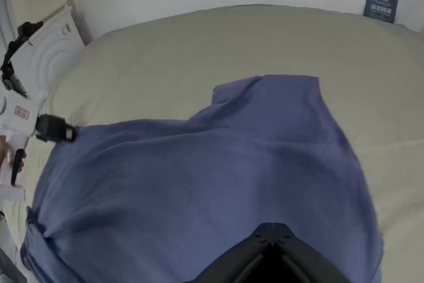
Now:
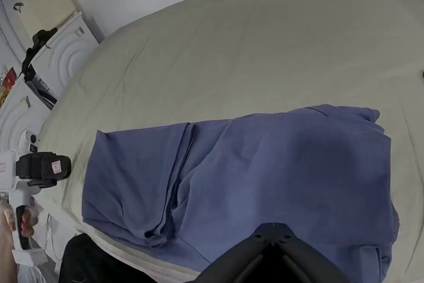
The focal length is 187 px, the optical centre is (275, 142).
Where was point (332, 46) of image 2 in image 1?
[359, 162]
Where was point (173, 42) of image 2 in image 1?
[149, 92]
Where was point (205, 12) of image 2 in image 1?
[196, 45]
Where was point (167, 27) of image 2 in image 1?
[149, 57]
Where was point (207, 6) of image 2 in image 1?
[200, 34]
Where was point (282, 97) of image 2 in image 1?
hidden
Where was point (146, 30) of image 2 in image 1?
[128, 51]
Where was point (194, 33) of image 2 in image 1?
[175, 84]
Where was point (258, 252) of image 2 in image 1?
on the gripper
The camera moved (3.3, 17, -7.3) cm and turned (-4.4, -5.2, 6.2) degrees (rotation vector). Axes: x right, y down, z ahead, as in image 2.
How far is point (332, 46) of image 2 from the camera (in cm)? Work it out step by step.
Same point in image 1: (359, 162)
Lens distortion: too large to triangulate
Depth by eye ≈ 30.1 cm
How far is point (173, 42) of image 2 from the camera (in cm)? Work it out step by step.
Same point in image 1: (149, 92)
Lens distortion: too large to triangulate
Depth by eye ≈ 41.5 cm
